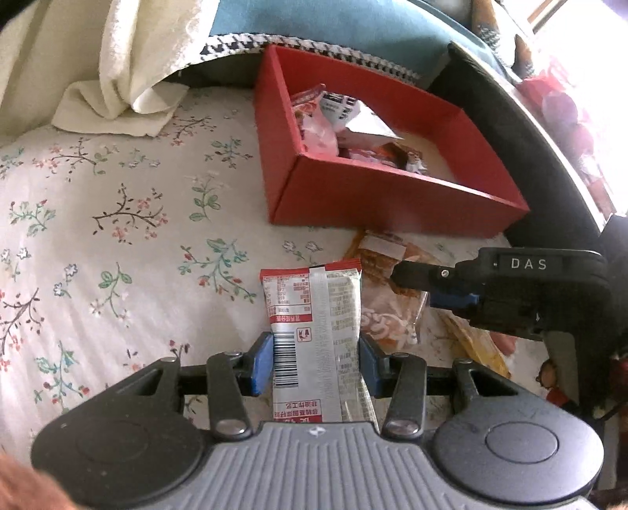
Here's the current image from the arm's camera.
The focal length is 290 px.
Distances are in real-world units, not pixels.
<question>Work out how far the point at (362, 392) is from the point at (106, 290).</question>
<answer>16.0 cm</answer>
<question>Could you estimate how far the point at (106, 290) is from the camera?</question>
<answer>14.4 cm</answer>
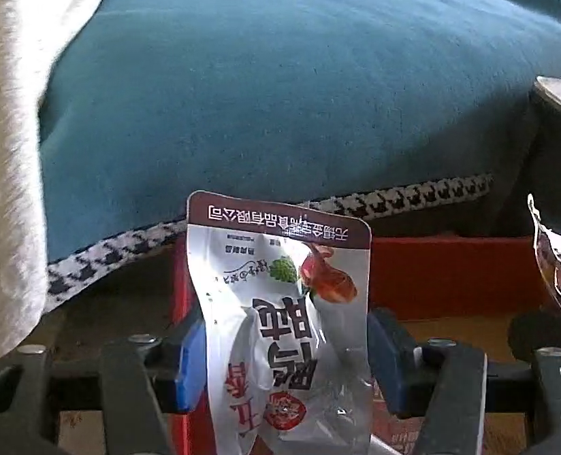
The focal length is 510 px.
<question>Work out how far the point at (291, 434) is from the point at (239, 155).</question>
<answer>16.9 cm</answer>
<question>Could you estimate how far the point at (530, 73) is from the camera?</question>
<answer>37.3 cm</answer>
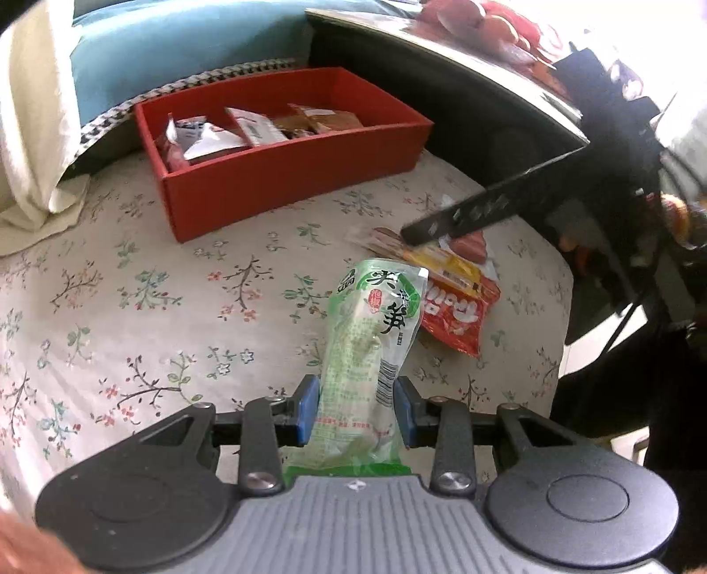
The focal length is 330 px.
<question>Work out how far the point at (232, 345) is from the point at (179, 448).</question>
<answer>15.3 cm</answer>
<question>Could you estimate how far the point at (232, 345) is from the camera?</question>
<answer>21.3 cm</answer>
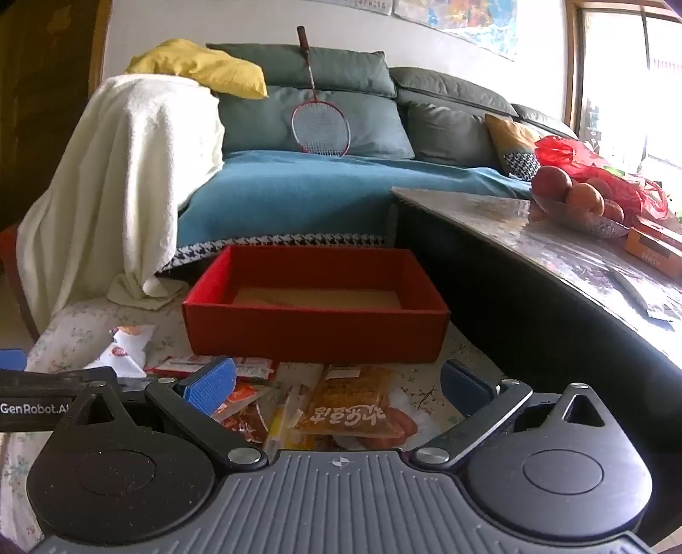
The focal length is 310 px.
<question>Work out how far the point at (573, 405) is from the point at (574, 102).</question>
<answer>300.3 cm</answer>
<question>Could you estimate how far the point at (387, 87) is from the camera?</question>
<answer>113.6 cm</answer>
